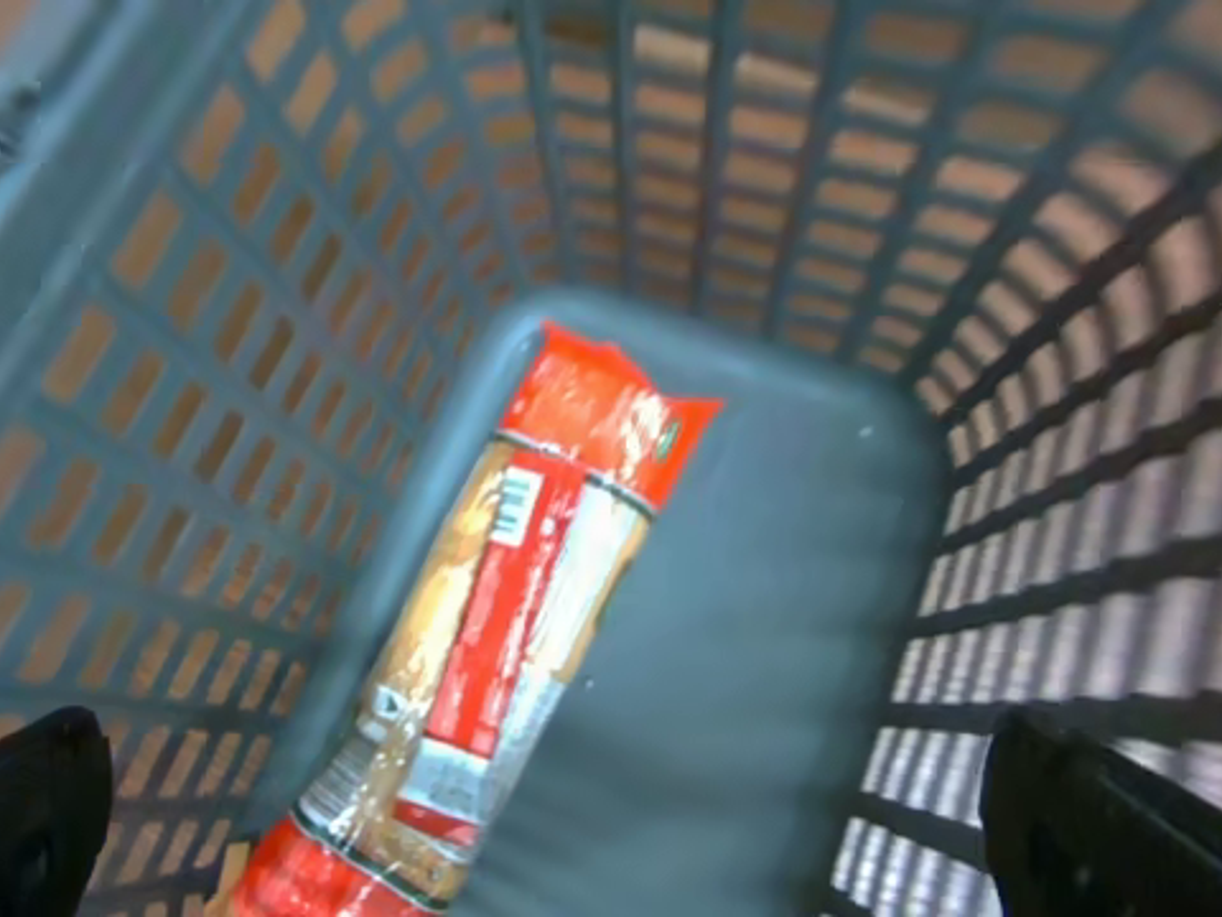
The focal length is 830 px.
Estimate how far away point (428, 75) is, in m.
0.29
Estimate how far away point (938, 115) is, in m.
0.25
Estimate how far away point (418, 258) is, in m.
0.35
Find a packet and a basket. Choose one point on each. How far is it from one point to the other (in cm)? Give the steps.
Packet: at (367, 854), depth: about 32.8 cm
Basket: at (940, 225), depth: about 28.6 cm
Gap in the image plane: about 31.6 cm
Depth gap = 32.8 - 28.6 = 4.2 cm
Total distance = sqrt(gap in the image plane^2 + depth gap^2) = sqrt(31.6^2 + 4.2^2) = 31.9 cm
